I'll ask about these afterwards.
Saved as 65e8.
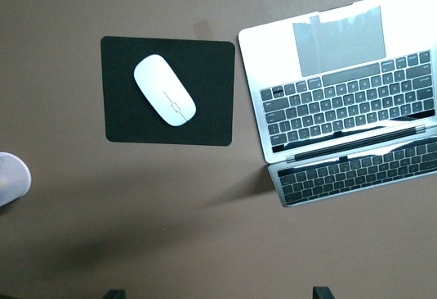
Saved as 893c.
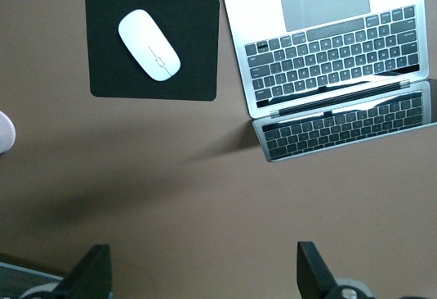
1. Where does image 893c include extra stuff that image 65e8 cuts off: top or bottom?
bottom
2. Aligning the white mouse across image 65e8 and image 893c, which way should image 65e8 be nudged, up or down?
up
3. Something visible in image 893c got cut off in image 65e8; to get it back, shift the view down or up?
down
